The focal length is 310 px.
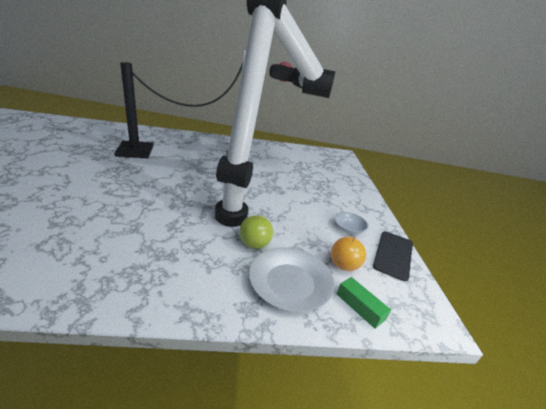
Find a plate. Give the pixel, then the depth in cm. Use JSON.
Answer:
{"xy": [292, 279], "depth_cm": 59.5}

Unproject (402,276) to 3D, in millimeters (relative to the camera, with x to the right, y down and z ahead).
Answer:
(268, 150, 641)

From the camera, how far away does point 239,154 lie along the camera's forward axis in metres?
0.646

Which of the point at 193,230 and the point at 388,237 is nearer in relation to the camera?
the point at 193,230

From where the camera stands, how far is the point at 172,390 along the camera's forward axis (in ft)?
3.617

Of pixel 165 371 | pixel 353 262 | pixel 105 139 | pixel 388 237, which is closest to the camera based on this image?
pixel 353 262

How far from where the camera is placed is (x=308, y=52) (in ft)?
2.148

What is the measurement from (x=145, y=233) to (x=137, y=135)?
1.370ft

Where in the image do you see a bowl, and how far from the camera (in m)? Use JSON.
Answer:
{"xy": [351, 222], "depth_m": 0.792}

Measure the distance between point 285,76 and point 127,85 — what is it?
43.4 cm

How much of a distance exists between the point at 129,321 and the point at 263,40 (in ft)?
1.809

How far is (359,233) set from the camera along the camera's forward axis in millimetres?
737

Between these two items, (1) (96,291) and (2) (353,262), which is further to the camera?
(2) (353,262)

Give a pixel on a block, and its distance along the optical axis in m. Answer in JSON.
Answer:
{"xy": [363, 302], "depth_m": 0.537}

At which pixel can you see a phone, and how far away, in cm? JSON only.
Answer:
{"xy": [393, 256], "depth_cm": 69.5}

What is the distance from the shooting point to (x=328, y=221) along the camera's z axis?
31.06 inches

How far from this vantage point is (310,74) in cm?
68.1

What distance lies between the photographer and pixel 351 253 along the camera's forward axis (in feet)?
1.983

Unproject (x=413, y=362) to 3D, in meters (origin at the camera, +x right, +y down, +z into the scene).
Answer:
(0.604, 0.681, 1.330)

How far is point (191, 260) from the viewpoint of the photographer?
1.991ft

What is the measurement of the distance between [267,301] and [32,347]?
115.6 cm
